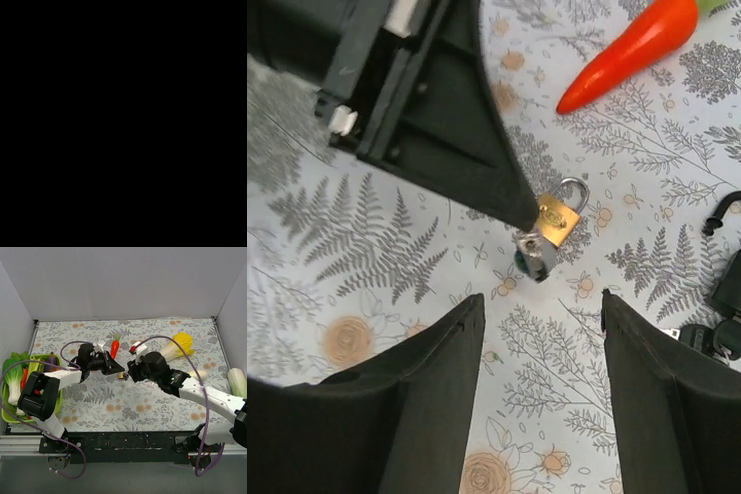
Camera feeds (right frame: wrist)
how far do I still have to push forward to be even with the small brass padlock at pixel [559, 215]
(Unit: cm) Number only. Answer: 14.6
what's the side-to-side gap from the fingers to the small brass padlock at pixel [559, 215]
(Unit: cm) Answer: 1.0 right
